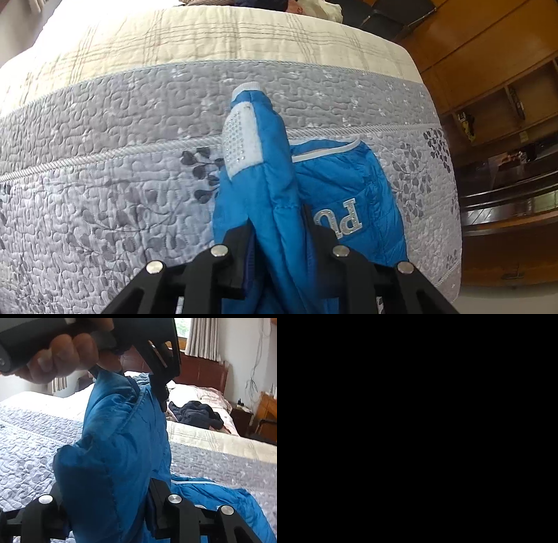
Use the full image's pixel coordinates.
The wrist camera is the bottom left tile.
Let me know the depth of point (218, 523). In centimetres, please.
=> Depth: 7.0 centimetres.
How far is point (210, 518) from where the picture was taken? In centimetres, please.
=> Approximately 7.6 centimetres.
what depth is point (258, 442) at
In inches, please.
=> 25.3 inches or so.
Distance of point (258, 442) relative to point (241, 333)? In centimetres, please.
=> Somewhere around 254.2 centimetres.
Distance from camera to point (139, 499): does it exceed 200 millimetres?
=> no
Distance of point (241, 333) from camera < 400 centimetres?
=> yes
